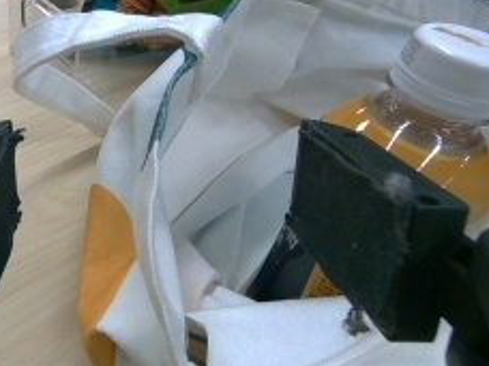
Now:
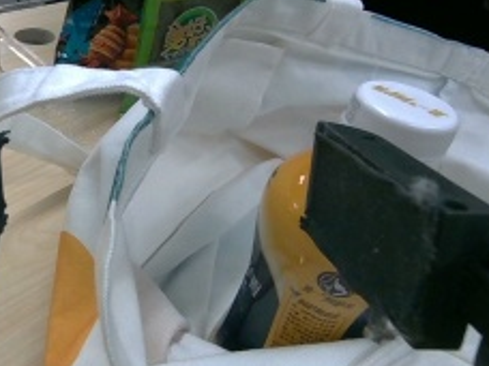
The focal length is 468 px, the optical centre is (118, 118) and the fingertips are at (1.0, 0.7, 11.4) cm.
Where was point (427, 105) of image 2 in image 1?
out of view
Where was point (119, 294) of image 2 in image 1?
[158, 242]
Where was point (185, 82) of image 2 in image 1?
[226, 30]
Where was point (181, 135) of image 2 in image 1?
[209, 98]
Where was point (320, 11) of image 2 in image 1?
out of view
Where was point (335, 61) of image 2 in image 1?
[374, 22]
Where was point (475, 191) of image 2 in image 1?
out of view
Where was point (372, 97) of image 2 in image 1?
[434, 37]
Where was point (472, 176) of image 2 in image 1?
out of view
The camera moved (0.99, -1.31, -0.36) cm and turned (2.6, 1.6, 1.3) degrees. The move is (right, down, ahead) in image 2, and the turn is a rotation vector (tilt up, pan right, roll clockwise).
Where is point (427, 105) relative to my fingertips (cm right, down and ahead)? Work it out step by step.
In image 1: out of view, so can't triangulate
Depth ~ 14.1 cm
Right of the camera = (x - centre x) * depth / focal length = (427 - 118) * 14.1 / 468 = 9.3 cm
Down from the camera = (y - centre y) * depth / focal length = (105 - 118) * 14.1 / 468 = -0.4 cm
Offset = (right, down, depth) - fingertips = (9.3, -0.4, 14.1) - (1.0, 0.7, 11.4) = (8.3, -1.1, 2.7) cm
Between the fingers? no
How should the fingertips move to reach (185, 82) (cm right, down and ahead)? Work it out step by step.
In image 1: (226, 30)
Lens distortion: small
With the camera's turn undone = (226, 30) rotated by (-2.6, -1.6, -1.3) degrees = (210, 50)
Parallax in y = 50 - 82 = -32 px
Pixels from centre = 50 - 118 = -68 px
Depth = (focal length * move down - pixels from centre * move ahead) / parallax = (468 * (-1.31) - (-68) * (-0.36)) / (-32) = (-613.08 - 24.48) / (-32) = -637.56 / (-32) = 19.9 cm
Right of the camera = (x - centre x) * depth / focal length = (185 - 118) * 19.9 / 468 = 2.8 cm
Down from the camera = (y - centre y) * depth / focal length = (82 - 118) * 19.9 / 468 = -1.5 cm
Offset = (right, down, depth) - fingertips = (2.8, -1.5, 19.9) - (1.0, 0.7, 11.4) = (1.8, -2.2, 8.5) cm
Between the fingers? no
